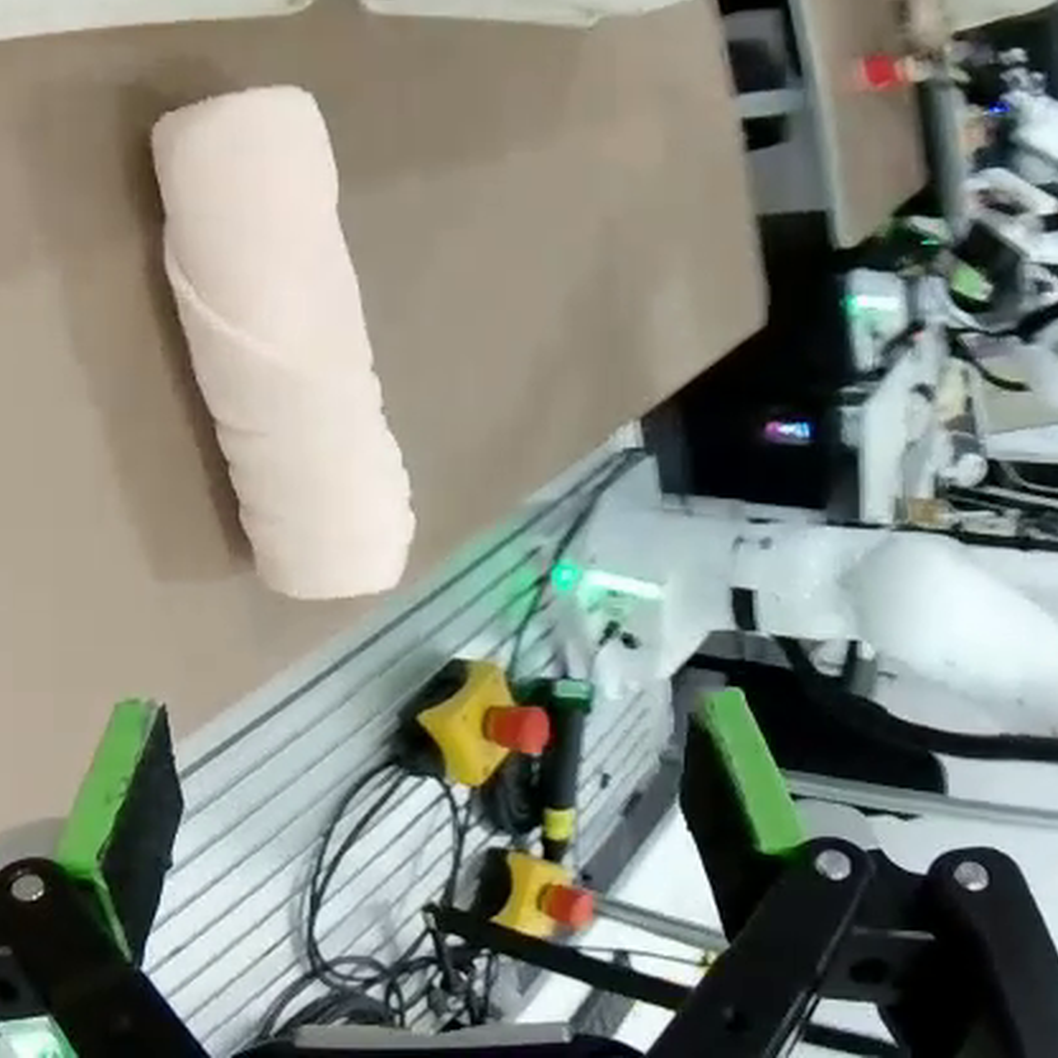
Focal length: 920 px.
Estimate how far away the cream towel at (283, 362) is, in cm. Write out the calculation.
Actual size ≈ 21.2 cm
Endpoints: (221, 95), (339, 598)
Size in pixels = sqrt((339 - 221)^2 + (598 - 95)^2) = 517 px
Distance from the camera = focal length * actual size / size in pixels = 920 * 21.2 / 517 = 37.7 cm
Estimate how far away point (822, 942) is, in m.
0.078
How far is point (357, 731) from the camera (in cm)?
69.5
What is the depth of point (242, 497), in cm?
39.1
